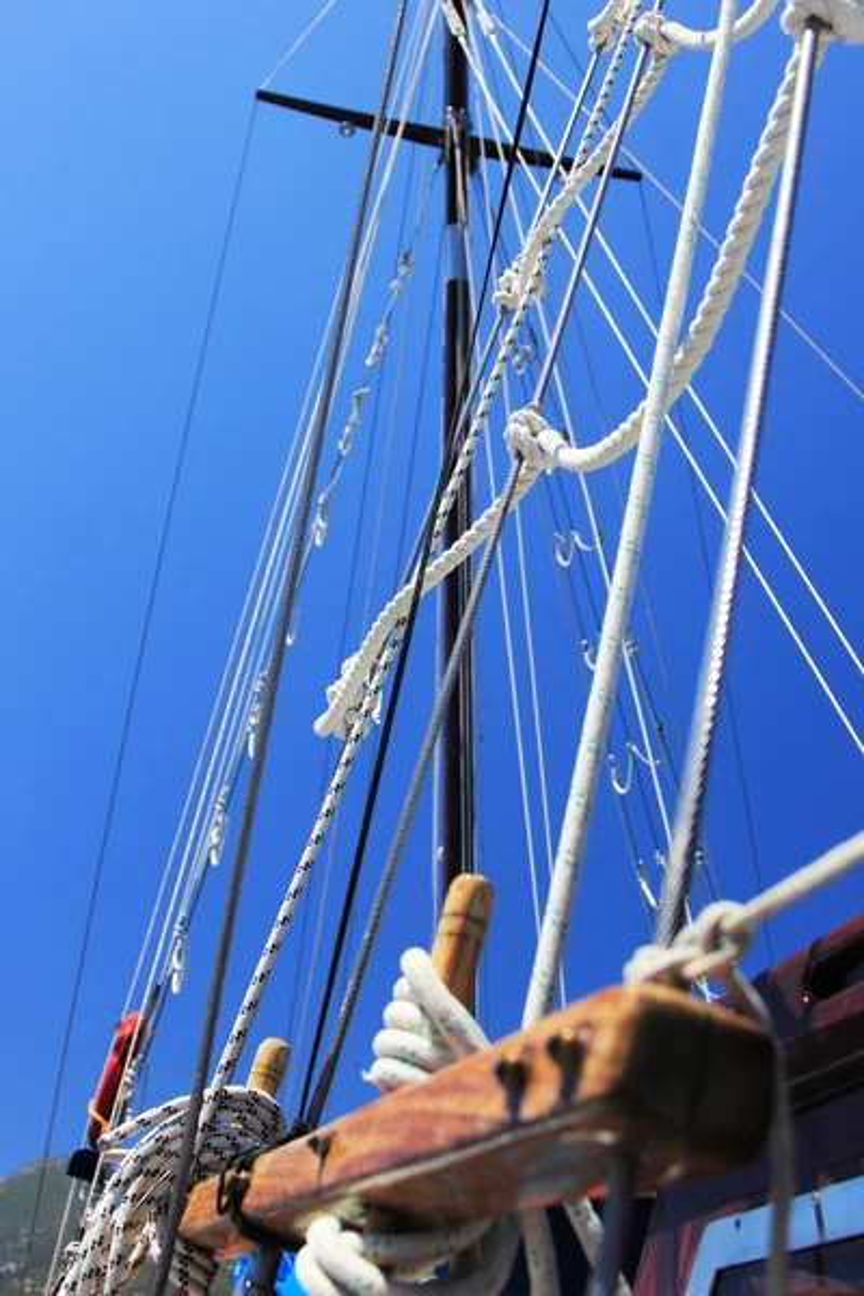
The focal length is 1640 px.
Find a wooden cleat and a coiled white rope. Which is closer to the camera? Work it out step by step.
Wooden cleat: at (541, 1128), depth ≈ 120.6 cm
Coiled white rope: at (152, 1191), depth ≈ 207.8 cm
Depths: 120.6 < 207.8
Closer to the camera: wooden cleat
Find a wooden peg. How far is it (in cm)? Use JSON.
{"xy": [463, 932], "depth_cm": 157.1}
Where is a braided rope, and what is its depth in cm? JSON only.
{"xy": [713, 288], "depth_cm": 245.9}
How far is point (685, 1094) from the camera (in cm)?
118.4
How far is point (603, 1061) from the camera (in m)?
1.18
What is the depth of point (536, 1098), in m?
1.21
